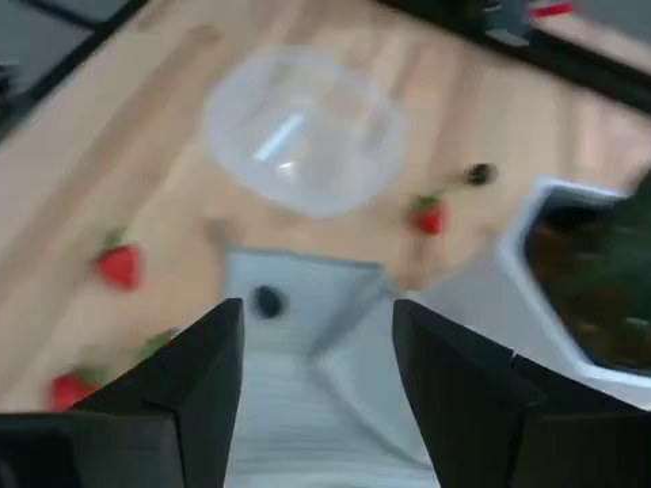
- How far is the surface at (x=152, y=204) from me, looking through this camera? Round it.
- In camera coordinates, the surface at (x=152, y=204) has a depth of 0.36 metres.
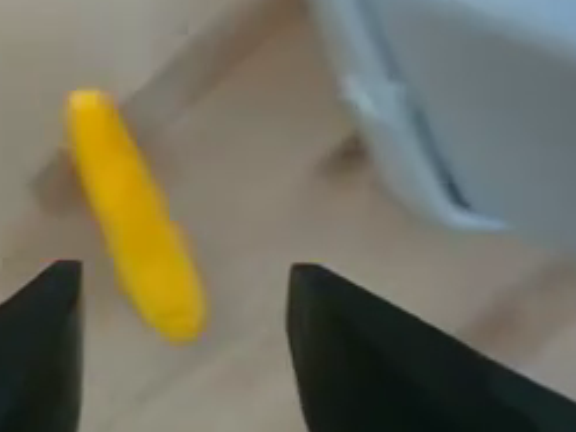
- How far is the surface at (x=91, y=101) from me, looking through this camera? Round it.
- In camera coordinates, the surface at (x=91, y=101) has a depth of 0.17 metres.
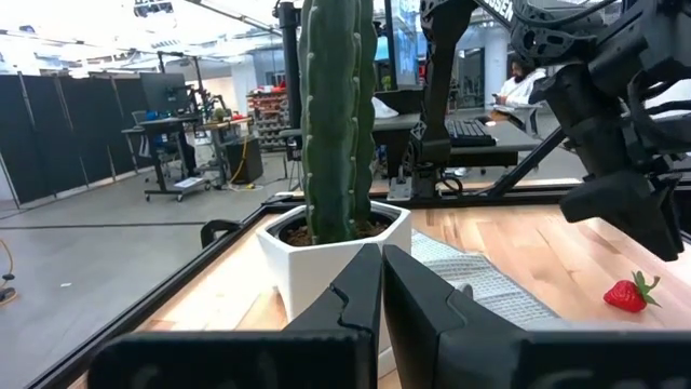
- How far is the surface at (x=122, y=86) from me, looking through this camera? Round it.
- In camera coordinates, the surface at (x=122, y=86) has a depth of 5.04 metres.
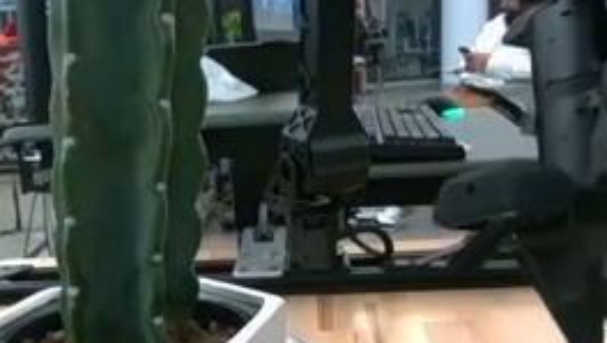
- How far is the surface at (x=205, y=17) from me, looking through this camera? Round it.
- In camera coordinates, the surface at (x=205, y=17) has a depth of 0.33 metres.
